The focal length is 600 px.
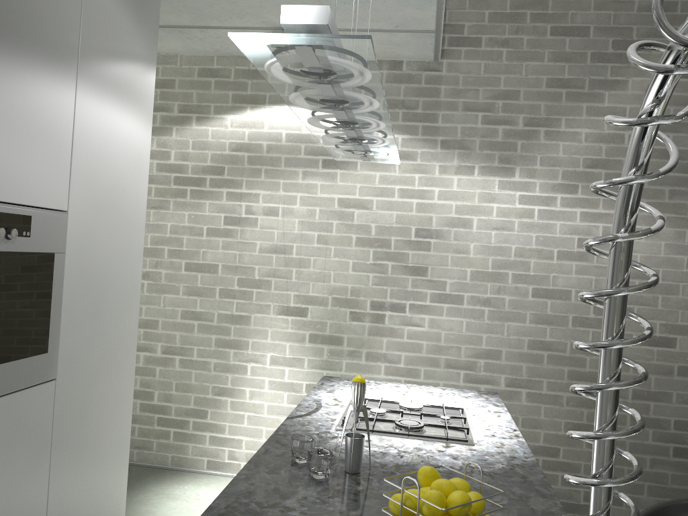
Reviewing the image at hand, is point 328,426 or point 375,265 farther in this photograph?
point 375,265

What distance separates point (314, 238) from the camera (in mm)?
4177

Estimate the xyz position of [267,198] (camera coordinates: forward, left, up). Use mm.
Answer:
(4222, 540, 421)

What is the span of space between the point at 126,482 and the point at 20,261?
1.53 metres

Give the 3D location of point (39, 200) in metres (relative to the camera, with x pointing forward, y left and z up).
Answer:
(2.30, 1.17, 0.22)

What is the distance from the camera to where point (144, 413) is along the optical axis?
14.2ft

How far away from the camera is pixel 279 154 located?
421 cm

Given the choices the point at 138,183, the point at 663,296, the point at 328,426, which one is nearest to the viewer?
the point at 328,426

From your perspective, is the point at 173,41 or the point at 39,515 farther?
the point at 173,41

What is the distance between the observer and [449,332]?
4047mm

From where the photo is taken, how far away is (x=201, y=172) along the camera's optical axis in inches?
169

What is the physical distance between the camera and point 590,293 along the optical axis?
0.87ft

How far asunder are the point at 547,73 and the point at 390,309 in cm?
190

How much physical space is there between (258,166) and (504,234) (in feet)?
5.82

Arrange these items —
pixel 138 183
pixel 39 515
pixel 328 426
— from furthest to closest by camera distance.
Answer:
1. pixel 138 183
2. pixel 39 515
3. pixel 328 426

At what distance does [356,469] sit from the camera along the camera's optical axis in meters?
1.75

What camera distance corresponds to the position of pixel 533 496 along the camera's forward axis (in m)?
1.67

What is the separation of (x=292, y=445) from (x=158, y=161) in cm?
306

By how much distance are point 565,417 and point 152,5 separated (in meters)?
3.52

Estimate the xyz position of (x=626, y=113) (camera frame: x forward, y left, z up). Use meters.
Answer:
(3.91, -1.85, 0.95)

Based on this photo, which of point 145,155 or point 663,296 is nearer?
point 145,155

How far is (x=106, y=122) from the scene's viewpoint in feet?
8.96

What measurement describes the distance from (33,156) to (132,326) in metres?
1.14
